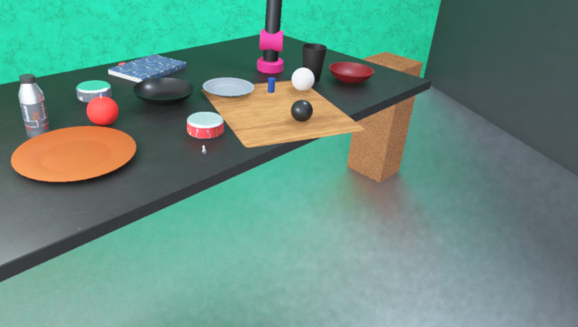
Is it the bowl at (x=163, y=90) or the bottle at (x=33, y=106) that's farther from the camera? The bowl, by depth.
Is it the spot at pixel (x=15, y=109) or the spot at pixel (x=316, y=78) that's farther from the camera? The spot at pixel (x=316, y=78), by depth.
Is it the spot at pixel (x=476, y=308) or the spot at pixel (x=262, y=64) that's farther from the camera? The spot at pixel (x=476, y=308), by depth.
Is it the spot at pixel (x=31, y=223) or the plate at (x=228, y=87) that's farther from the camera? The plate at (x=228, y=87), by depth.
